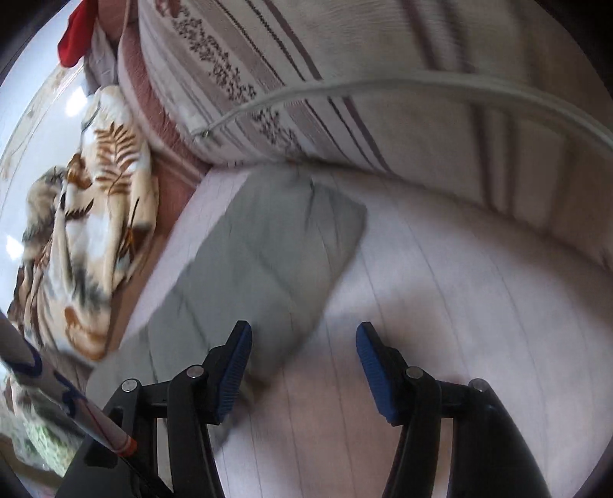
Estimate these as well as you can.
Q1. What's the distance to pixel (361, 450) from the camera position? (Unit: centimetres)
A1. I'd say 10.6 cm.

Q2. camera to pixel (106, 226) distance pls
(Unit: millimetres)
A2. Estimated at 286 mm.

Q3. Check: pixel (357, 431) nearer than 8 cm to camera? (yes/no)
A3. No

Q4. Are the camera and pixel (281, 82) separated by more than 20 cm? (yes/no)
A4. No

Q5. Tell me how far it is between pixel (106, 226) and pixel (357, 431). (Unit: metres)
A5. It's about 0.429 m.

